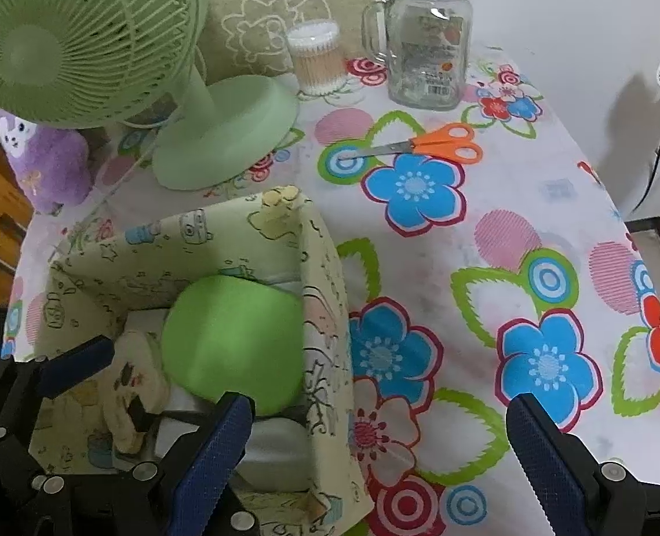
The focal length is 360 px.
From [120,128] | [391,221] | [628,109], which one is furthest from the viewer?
[628,109]

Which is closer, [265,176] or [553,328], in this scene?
[553,328]

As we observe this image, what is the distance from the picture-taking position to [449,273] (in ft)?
0.78

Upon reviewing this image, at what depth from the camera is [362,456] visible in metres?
0.20

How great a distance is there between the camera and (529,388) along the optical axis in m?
0.19

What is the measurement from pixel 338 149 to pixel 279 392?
0.22 m

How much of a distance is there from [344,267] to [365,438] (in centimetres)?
11.9

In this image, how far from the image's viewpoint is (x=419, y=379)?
0.688 feet

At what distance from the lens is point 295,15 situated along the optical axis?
33.9 cm

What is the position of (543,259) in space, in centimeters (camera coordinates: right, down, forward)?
(15.5, -0.9, 22.9)

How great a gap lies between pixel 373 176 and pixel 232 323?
170mm

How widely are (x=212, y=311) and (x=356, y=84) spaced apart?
0.30 m

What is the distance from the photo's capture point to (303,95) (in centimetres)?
36.9

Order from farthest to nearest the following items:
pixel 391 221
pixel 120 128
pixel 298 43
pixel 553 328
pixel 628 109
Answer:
pixel 628 109, pixel 120 128, pixel 298 43, pixel 391 221, pixel 553 328

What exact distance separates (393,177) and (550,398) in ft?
0.68

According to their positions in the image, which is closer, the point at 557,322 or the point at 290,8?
the point at 557,322

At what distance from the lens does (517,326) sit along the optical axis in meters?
0.21

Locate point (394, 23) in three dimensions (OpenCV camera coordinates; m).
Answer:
(0.046, -0.212, 0.251)

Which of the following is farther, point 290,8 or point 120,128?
point 120,128

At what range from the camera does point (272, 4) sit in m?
0.32

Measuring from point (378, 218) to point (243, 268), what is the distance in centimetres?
11.3

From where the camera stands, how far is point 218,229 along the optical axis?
0.590 ft

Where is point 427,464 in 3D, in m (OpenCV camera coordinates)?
(0.056, 0.117, 0.184)
